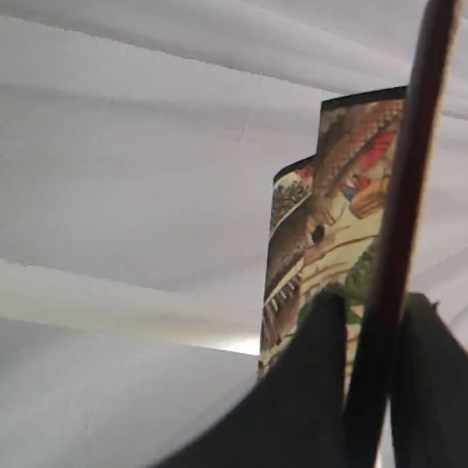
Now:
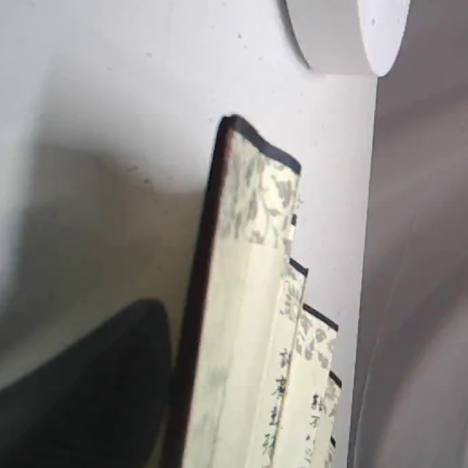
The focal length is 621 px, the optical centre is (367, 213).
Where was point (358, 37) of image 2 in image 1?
out of view
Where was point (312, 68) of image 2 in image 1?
out of view
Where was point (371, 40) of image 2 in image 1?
out of view
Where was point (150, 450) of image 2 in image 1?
on the gripper
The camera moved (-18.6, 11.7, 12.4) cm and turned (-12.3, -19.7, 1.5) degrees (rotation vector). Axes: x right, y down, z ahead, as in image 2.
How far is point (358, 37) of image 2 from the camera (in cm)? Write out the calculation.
In image 1: out of view, so can't triangulate
Depth by eye ≈ 25.1 cm
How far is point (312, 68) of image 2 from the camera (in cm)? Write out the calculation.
In image 1: out of view, so can't triangulate
Depth by eye ≈ 28.5 cm
